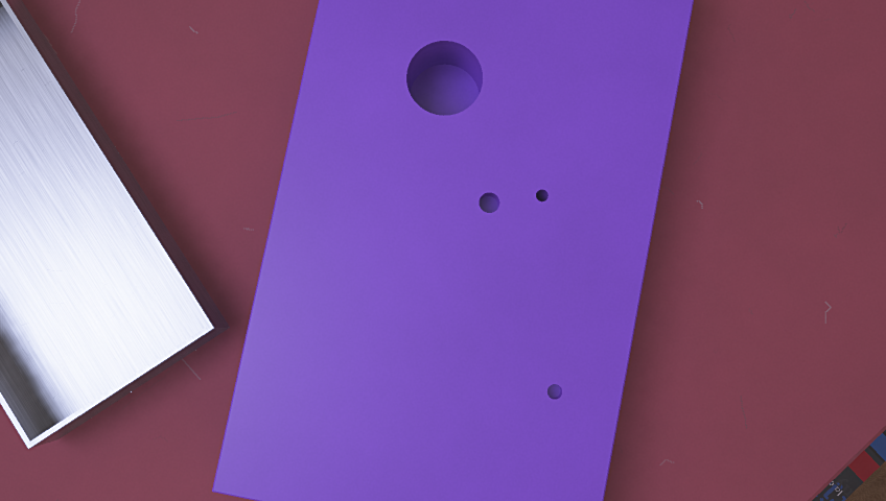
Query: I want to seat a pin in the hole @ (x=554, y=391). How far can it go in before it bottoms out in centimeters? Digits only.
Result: 0.5
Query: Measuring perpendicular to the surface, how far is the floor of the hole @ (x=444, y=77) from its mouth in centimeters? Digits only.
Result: 2.6
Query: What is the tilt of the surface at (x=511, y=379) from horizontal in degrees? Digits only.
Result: 0
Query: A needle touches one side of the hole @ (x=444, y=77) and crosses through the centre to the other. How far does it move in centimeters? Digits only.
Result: 2.6
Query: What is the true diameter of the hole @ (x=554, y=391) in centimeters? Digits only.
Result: 0.5
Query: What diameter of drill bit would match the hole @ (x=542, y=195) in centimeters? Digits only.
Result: 0.4
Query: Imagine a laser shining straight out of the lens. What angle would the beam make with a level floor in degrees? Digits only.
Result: 85
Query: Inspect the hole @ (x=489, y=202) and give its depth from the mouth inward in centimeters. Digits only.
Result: 0.9
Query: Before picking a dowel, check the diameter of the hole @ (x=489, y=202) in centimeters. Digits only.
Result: 0.7
